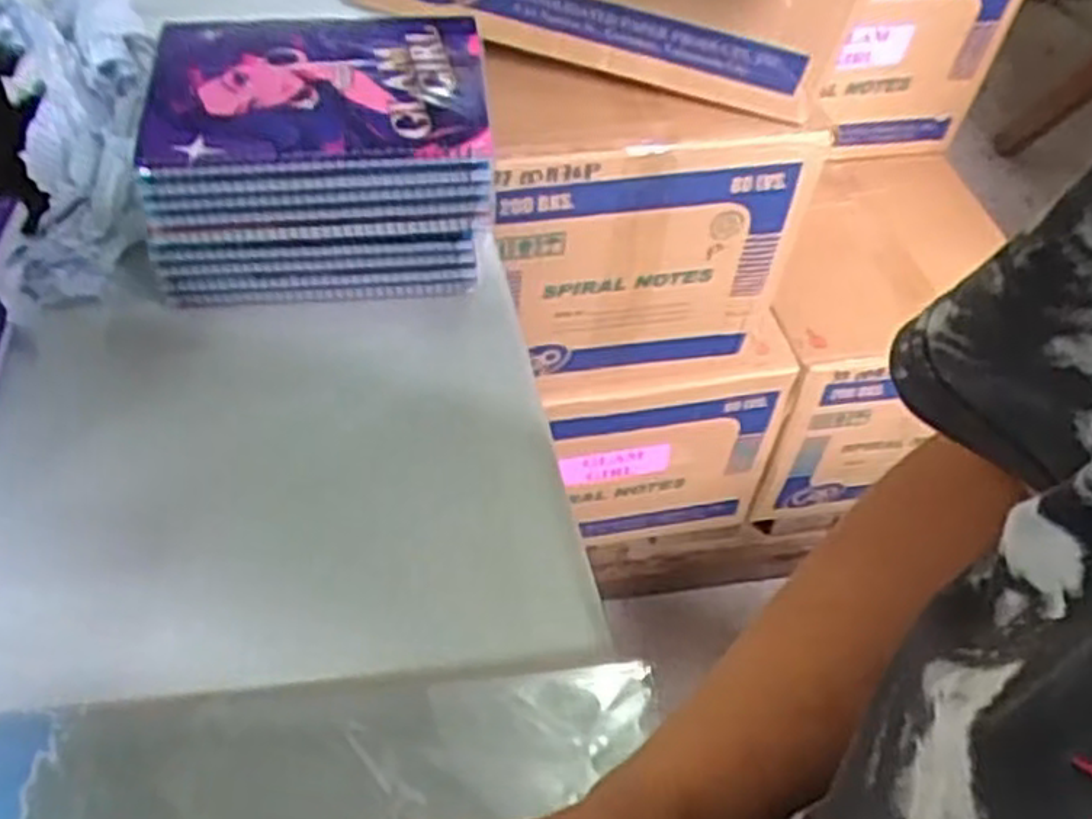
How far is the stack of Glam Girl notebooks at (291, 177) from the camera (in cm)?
61.7
